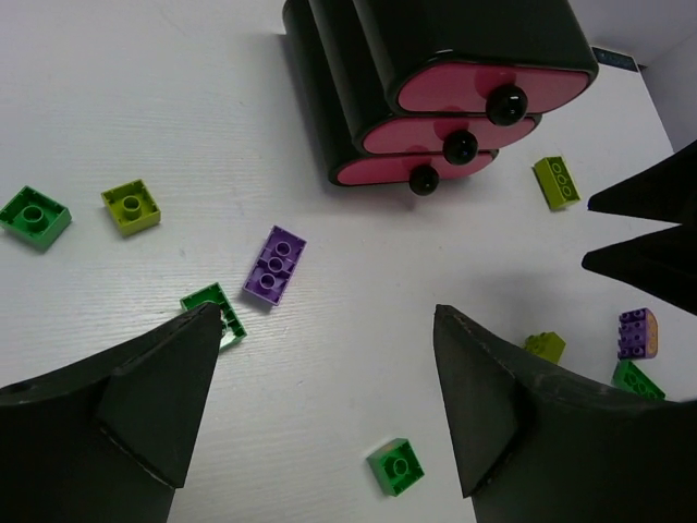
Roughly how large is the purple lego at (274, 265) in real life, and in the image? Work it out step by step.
True span ~ 6.2 cm
Opposite edges: (259, 297), (291, 233)
Span in the image = sqrt((291 - 259)**2 + (297 - 233)**2) = 72 px
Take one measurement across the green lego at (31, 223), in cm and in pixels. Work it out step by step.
True span ~ 3.4 cm
Opposite edges: (22, 240), (46, 197)
Span in the image = sqrt((46 - 22)**2 + (240 - 197)**2) = 49 px
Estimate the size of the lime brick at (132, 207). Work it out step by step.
True span ~ 3.6 cm
Opposite edges: (121, 185), (143, 228)
Span in the image = sqrt((143 - 121)**2 + (228 - 185)**2) = 48 px
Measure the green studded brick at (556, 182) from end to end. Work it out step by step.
True span ~ 6.6 cm
Opposite edges: (546, 158), (566, 206)
Span in the image = sqrt((566 - 546)**2 + (206 - 158)**2) = 52 px
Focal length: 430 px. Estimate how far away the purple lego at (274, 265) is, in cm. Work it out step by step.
Distance = focal length * true span / span in the image = 430 * 6.2 / 72 = 37.0 cm
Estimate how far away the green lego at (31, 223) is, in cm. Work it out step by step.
Distance = focal length * true span / span in the image = 430 * 3.4 / 49 = 29.8 cm
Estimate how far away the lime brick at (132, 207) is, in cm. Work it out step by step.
Distance = focal length * true span / span in the image = 430 * 3.6 / 48 = 32.2 cm
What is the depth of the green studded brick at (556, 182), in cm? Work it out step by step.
Distance = focal length * true span / span in the image = 430 * 6.6 / 52 = 54.6 cm
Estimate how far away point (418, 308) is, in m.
0.419
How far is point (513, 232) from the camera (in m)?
0.500
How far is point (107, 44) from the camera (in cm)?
38.6
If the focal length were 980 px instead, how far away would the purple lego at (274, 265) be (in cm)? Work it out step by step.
Distance = focal length * true span / span in the image = 980 * 6.2 / 72 = 84.4 cm
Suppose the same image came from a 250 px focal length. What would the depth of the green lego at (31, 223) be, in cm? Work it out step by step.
Distance = focal length * true span / span in the image = 250 * 3.4 / 49 = 17.3 cm
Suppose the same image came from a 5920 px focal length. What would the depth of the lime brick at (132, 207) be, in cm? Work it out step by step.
Distance = focal length * true span / span in the image = 5920 * 3.6 / 48 = 444.0 cm
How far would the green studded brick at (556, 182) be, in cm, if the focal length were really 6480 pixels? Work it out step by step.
Distance = focal length * true span / span in the image = 6480 * 6.6 / 52 = 822.5 cm
